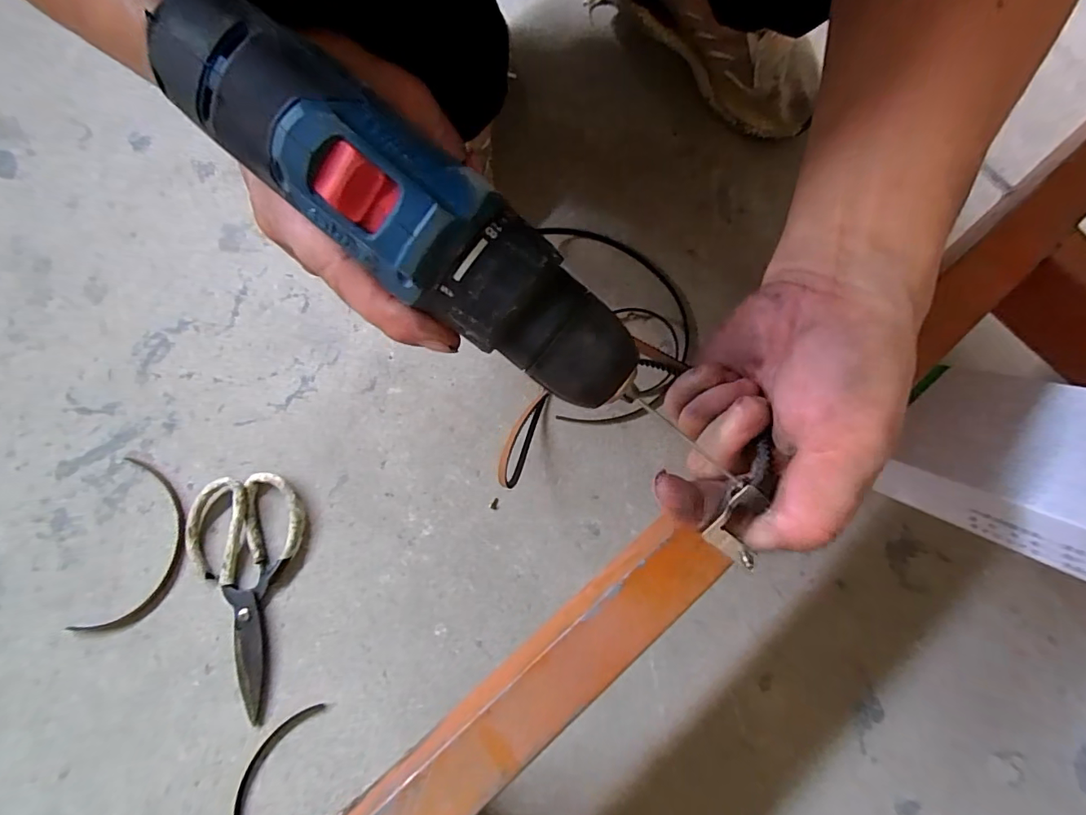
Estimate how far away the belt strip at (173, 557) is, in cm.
43.8
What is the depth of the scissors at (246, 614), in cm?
41.7
